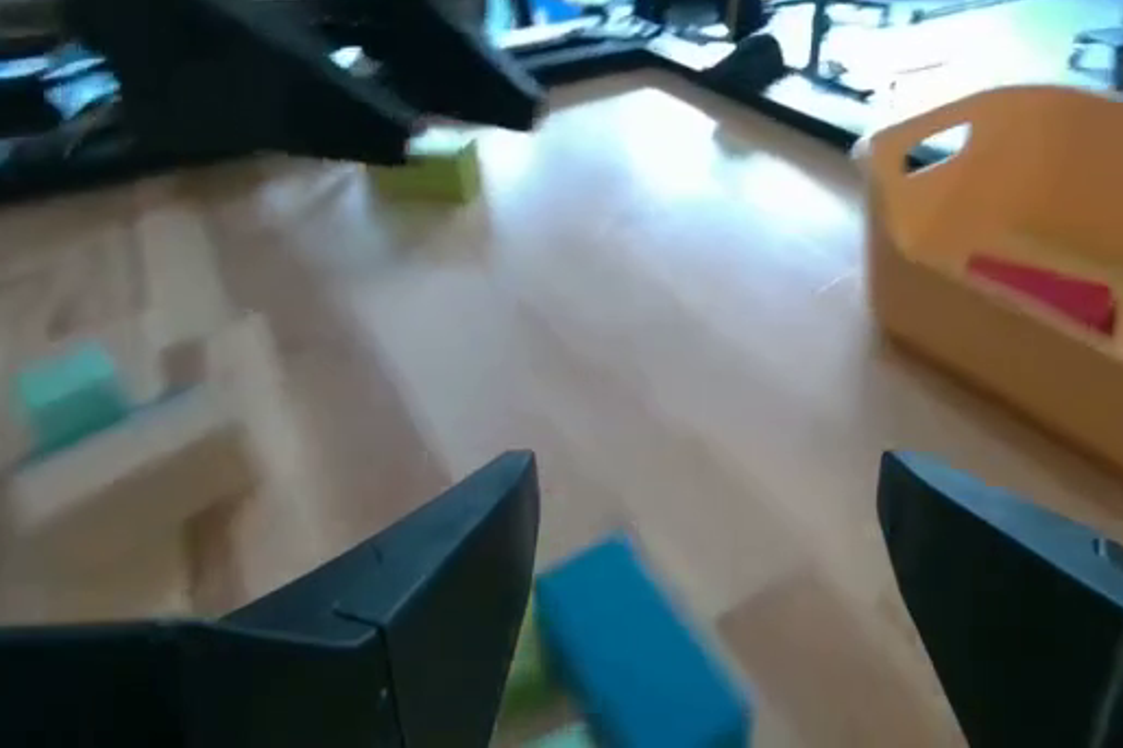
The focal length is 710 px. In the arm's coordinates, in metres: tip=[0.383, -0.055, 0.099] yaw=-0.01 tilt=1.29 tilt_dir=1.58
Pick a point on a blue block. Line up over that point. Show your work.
Blue block: pixel (653, 690)
Going straight down, the gripper lands at: (716, 733)
Error right in the picture ~ -0.014 m
Error up in the picture ~ 0.009 m
Picture right, in the arm's axes = (cos(yaw), sin(yaw)) = (cos(-0.01), sin(-0.01)) = (1.000, -0.010)
Picture up, in the arm's axes = (-sin(yaw), cos(yaw)) = (0.010, 1.000)
Move = error right * picture right + error up * picture up = -0.014 * (1.000, -0.010) + 0.009 * (0.010, 1.000) = (-0.014, 0.009) m
Target = tip + move = (0.383, -0.055) + (-0.014, 0.009) = (0.369, -0.046) m
Length of the move = sqrt((-0.014)**2 + 0.009**2) = 0.017 m
Lined up before moving (within 0.02 m)? 0.017 < 0.02, so yes
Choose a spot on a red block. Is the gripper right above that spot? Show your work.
Red block: pixel (1080, 297)
Going straight down, the gripper lands at: (716, 733)
Error right in the picture ~ 0.168 m
Error up in the picture ~ 0.182 m
Picture right, in the arm's axes = (cos(yaw), sin(yaw)) = (cos(-0.01), sin(-0.01)) = (1.000, -0.010)
Picture up, in the arm's axes = (-sin(yaw), cos(yaw)) = (0.010, 1.000)
Move = error right * picture right + error up * picture up = 0.168 * (1.000, -0.010) + 0.182 * (0.010, 1.000) = (0.170, 0.180) m
Target = tip + move = (0.383, -0.055) + (0.170, 0.180) = (0.553, 0.125) m
Length of the move = sqrt(0.170**2 + 0.180**2) = 0.248 m
Lined up (within 0.02 m)? 0.248 >= 0.02, so no
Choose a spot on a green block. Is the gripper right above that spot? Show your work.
Green block: pixel (73, 402)
Going straight down, the gripper lands at: (716, 733)
Error right in the picture ~ -0.222 m
Error up in the picture ~ 0.115 m
Picture right, in the arm's axes = (cos(yaw), sin(yaw)) = (cos(-0.01), sin(-0.01)) = (1.000, -0.010)
Picture up, in the arm's axes = (-sin(yaw), cos(yaw)) = (0.010, 1.000)
Move = error right * picture right + error up * picture up = -0.222 * (1.000, -0.010) + 0.115 * (0.010, 1.000) = (-0.221, 0.117) m
Target = tip + move = (0.383, -0.055) + (-0.221, 0.117) = (0.162, 0.062) m
Length of the move = sqrt((-0.221)**2 + 0.117**2) = 0.250 m
Lined up (within 0.02 m)? 0.250 >= 0.02, so no
